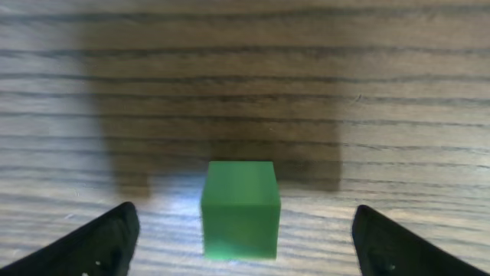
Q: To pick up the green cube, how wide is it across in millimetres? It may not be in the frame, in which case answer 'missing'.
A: 25 mm
